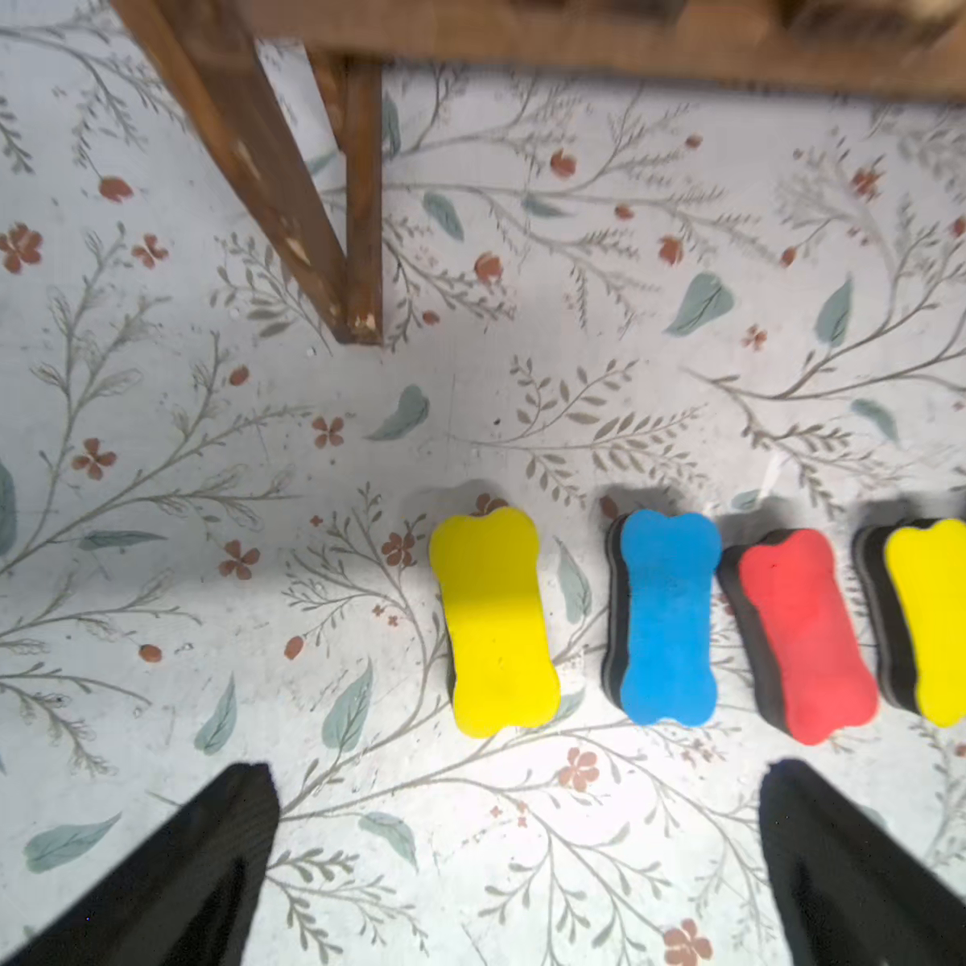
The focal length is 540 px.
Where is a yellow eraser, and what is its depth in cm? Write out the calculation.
Position in the image: (480, 548)
Edge pixels: (448, 630), (542, 615)
Size in pixels = sqrt((542 - 448)^2 + (630 - 615)^2) = 95 px
Real size: about 3.3 cm
Distance from the camera = focal length * real size / size in pixels = 540 * 3.3 / 95 = 18.8 cm
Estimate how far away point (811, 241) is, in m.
0.23
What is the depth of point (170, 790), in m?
0.19
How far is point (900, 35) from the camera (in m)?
0.09
